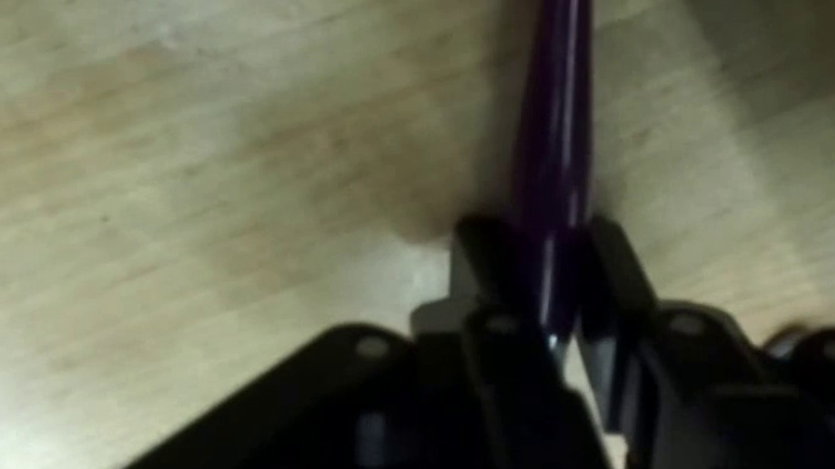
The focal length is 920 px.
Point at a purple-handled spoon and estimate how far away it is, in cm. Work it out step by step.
Pixel: (556, 109)
Edge pixels: (526, 83), (590, 86)
Apparent size = √((590 - 526)² + (86 - 83)²) = 64 px
Physical size ≈ 1.0 cm
Distance from the camera = focal length × physical size / apparent size = 920 × 1.0 / 64 = 14.4 cm
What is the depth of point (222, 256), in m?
0.170
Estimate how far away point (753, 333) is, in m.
0.174
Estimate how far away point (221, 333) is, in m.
0.175
